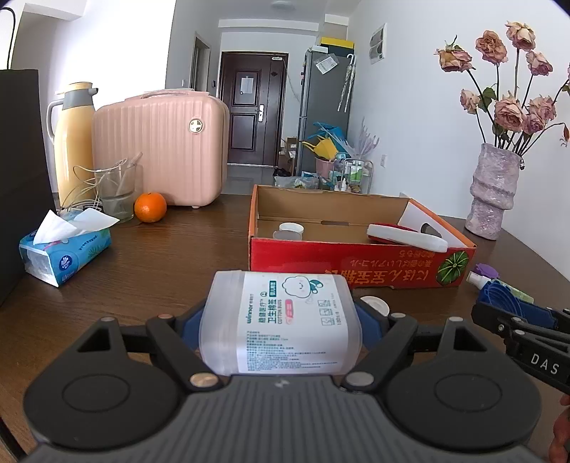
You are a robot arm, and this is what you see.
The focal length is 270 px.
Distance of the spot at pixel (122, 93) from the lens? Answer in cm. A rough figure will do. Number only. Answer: 217
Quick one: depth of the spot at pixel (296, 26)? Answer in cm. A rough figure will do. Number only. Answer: 342
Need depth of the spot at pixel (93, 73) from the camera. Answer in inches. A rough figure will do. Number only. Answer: 79
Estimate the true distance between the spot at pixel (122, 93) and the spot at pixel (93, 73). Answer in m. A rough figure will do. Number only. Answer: 0.55
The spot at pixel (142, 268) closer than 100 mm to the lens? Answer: no
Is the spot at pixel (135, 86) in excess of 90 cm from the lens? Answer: yes
